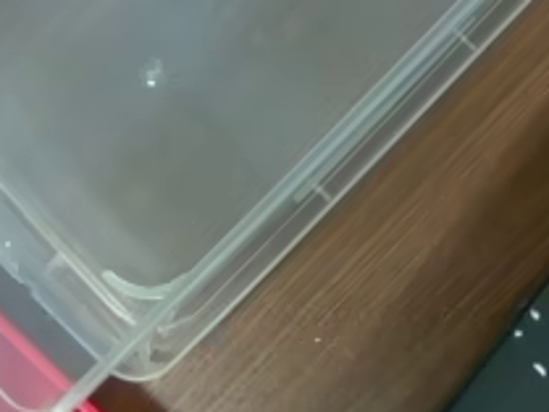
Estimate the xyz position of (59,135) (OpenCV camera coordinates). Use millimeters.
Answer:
(-93, -32, 382)

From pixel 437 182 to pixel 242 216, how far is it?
3.22 inches

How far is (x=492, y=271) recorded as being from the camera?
1.109 feet

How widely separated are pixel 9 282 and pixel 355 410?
0.157m

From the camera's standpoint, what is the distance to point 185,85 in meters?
0.365

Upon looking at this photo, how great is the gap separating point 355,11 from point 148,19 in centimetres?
9.1

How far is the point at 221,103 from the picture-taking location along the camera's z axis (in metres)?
0.361

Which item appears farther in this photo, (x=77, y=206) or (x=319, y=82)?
(x=77, y=206)

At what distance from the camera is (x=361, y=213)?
1.150ft

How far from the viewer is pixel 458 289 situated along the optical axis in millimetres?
342

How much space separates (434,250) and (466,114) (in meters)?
0.056

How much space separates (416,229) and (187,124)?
0.106 m

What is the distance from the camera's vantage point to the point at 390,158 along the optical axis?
0.346 m

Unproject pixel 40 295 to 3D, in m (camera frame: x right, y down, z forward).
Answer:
(-0.098, 0.037, 0.381)

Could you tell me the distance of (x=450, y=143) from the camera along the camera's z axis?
339mm

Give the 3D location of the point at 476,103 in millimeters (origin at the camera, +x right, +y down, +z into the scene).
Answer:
(82, -41, 335)

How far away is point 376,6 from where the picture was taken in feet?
1.117

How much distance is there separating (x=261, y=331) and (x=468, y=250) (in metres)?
0.093

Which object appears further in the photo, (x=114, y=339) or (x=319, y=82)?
(x=114, y=339)

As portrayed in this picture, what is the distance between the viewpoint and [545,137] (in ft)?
1.077
